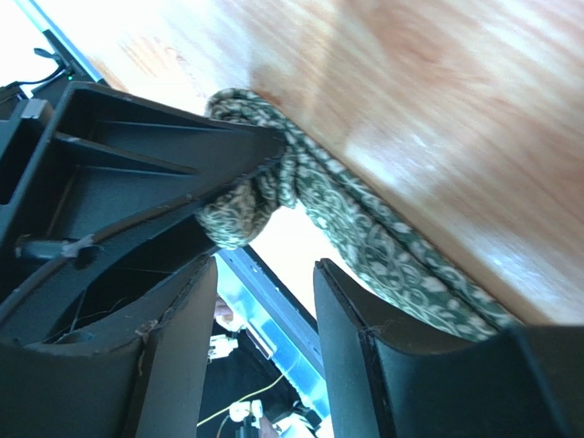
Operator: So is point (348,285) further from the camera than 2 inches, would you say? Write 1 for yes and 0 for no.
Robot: 1
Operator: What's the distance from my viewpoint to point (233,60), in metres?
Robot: 0.152
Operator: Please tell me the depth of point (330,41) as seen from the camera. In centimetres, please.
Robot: 10.2
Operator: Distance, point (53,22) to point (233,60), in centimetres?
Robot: 44.4
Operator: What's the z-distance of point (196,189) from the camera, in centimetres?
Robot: 13.4
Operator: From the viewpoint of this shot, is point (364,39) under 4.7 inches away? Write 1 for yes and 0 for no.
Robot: 1
